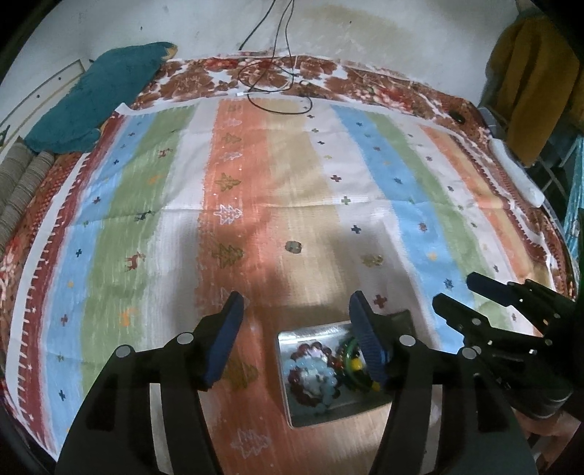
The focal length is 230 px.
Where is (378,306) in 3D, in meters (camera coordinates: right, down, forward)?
(0.110, 0.087, 0.274)

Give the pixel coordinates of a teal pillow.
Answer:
(99, 106)

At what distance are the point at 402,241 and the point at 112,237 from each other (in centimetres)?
46.1

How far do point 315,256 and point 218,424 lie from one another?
243 mm

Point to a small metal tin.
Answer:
[329,411]

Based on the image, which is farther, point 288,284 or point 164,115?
point 164,115

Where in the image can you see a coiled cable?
[277,88]

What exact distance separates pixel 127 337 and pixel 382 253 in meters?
0.367

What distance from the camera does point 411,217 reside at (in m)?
0.369

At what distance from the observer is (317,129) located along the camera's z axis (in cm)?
47.9

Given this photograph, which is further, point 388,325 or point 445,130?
point 445,130

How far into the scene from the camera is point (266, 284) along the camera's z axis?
26.8 cm

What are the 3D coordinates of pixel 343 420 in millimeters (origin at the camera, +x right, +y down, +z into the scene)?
(52, 198, 186)

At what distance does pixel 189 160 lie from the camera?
0.366 meters

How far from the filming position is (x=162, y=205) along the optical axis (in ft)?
0.995

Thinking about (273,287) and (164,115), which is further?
(164,115)

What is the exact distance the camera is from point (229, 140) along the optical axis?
1.346ft

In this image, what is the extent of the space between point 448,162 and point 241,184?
1.974 ft

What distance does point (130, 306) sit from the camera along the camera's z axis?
0.217 meters

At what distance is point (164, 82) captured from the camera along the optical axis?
540 millimetres
